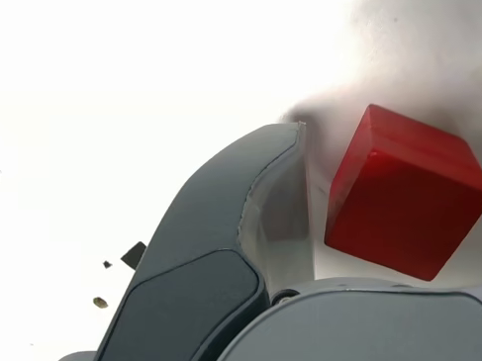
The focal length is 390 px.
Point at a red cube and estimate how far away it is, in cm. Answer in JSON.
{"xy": [412, 189], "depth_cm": 11.6}
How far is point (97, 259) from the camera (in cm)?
20.5
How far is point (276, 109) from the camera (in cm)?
15.2
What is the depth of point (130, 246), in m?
0.198
